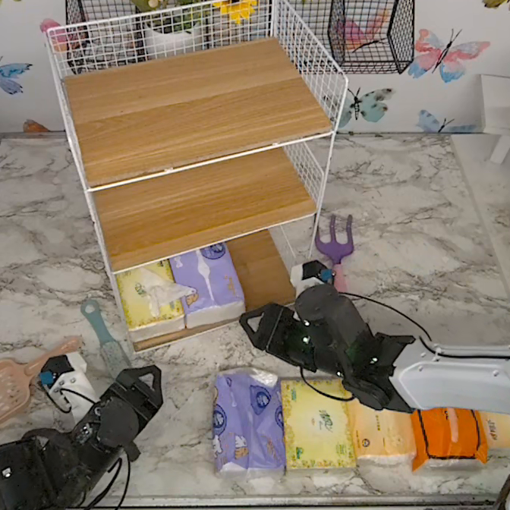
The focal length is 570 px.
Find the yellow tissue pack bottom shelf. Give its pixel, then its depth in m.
(152, 294), 0.909 m
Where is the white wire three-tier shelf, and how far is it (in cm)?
(207, 126), 67.2 cm
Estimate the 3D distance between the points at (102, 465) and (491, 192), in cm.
88.5
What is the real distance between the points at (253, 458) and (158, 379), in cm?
17.0
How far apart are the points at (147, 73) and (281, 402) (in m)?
0.503
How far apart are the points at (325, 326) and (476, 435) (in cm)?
29.8
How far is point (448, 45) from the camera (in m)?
1.105
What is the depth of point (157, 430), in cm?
85.5
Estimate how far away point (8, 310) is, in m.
0.979
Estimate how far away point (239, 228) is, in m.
0.777
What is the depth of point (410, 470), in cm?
81.1
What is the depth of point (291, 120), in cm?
67.6
